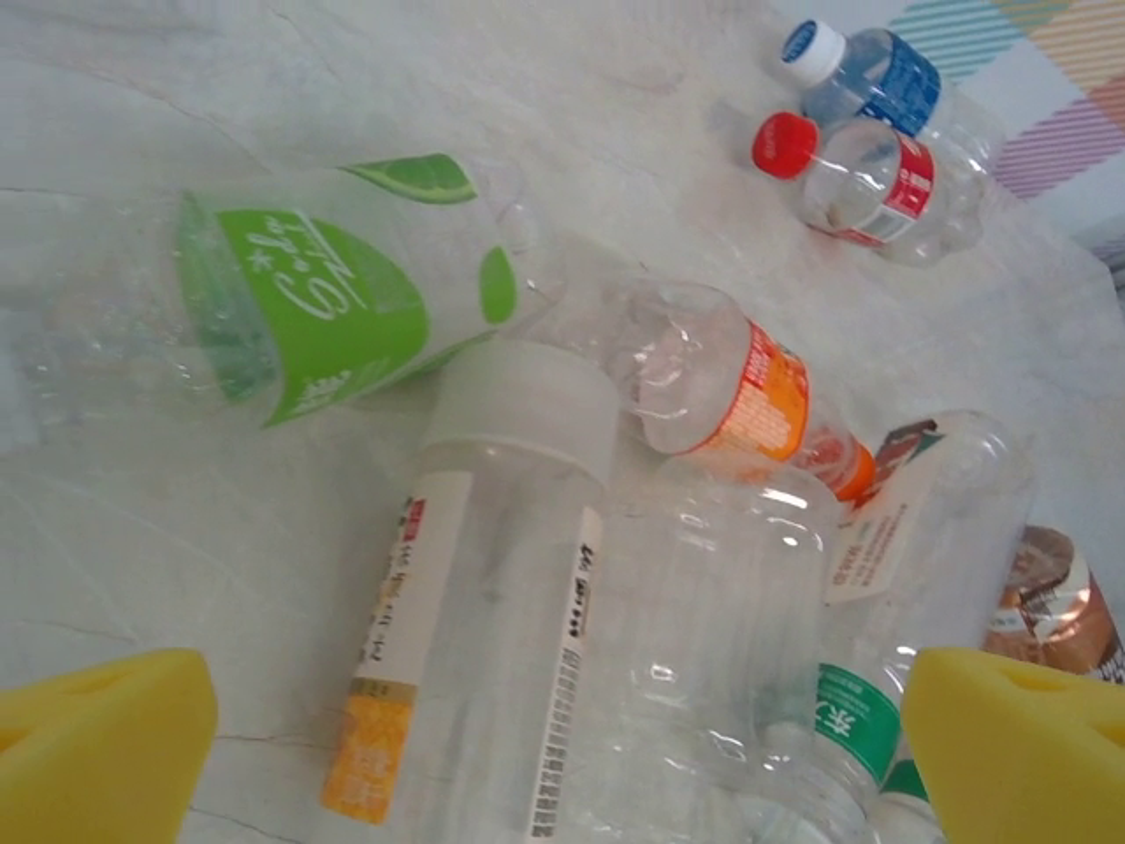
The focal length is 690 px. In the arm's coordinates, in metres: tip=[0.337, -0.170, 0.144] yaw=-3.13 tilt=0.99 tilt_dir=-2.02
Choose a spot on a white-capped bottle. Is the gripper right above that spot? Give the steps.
White-capped bottle: at (450, 756)
Where the gripper would land: (302, 699)
Offset right in the image ≈ 0.022 m
Offset up in the image ≈ -0.012 m
Image right, in the arm's axes = (cos(yaw), sin(yaw)) = (cos(-3.13), sin(-3.13)) = (-1.000, -0.012)
Image up, in the arm's axes = (-sin(yaw), cos(yaw)) = (0.012, -1.000)
Move = offset right × image right + offset up × image up = 0.022 × (-1.000, -0.012) + (-0.012) × (0.012, -1.000) = (-0.022, 0.012) m
Goal = tip + move = (0.337, -0.170) + (-0.022, 0.012) = (0.315, -0.158) m
Distance to move = √((-0.022)² + 0.012²) = 0.025 m
Lined up (within 0.02 m)? 0.025 ≥ 0.02, so no
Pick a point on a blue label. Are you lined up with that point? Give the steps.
Blue label: at (907, 95)
Where the gripper would land: (302, 699)
Offset right in the image ≈ 0.279 m
Offset up in the image ≈ 0.320 m
Image right, in the arm's axes = (cos(yaw), sin(yaw)) = (cos(-3.13), sin(-3.13)) = (-1.000, -0.012)
Image up, in the arm's axes = (-sin(yaw), cos(yaw)) = (0.012, -1.000)
Move = offset right × image right + offset up × image up = 0.279 × (-1.000, -0.012) + 0.320 × (0.012, -1.000) = (-0.275, -0.323) m
Goal = tip + move = (0.337, -0.170) + (-0.275, -0.323) = (0.062, -0.493) m
Distance to move = √((-0.275)² + (-0.323)²) = 0.424 m
Lined up (within 0.02 m)? 0.424 ≥ 0.02, so no
